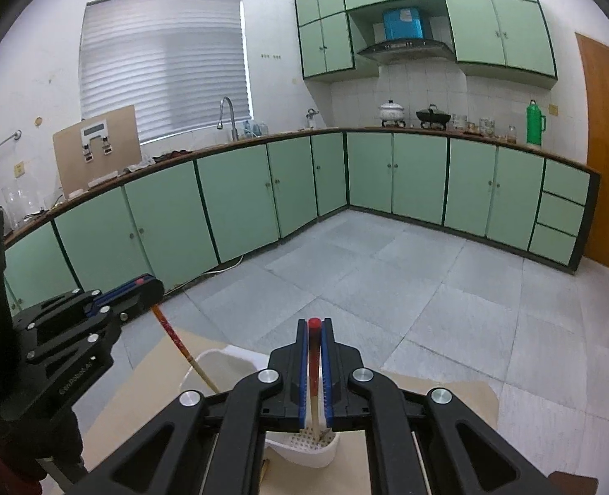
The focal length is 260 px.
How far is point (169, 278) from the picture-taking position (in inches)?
52.17

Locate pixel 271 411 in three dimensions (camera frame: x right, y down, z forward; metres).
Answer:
(-0.010, 0.047, 0.062)

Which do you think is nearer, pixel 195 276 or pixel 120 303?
pixel 120 303

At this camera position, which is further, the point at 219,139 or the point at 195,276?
the point at 219,139

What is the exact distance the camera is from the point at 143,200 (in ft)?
3.648

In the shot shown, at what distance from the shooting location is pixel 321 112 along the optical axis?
250.8 centimetres

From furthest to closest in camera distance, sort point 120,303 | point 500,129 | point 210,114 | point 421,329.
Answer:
point 210,114 → point 500,129 → point 421,329 → point 120,303

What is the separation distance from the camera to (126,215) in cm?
106.4

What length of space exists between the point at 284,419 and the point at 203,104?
6.950ft

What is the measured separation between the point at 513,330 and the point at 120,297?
4.372ft

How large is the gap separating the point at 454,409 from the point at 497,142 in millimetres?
1810

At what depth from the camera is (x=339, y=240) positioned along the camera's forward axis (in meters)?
1.824

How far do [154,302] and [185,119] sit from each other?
6.330ft

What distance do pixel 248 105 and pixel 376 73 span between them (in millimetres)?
1272

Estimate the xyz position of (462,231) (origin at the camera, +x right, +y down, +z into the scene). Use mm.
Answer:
(1185, -134, 1644)

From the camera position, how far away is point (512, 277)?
116.0cm

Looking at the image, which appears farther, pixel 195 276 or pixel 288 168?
pixel 288 168

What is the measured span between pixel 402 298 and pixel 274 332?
64.3 centimetres

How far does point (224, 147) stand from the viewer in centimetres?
135.2

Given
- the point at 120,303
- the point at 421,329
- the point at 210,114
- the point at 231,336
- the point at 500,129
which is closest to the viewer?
the point at 120,303

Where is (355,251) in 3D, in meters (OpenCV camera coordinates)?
(0.332, 0.025, 1.647)

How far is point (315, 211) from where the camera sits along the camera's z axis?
80.30 inches

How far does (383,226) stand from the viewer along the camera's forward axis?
1.960 metres
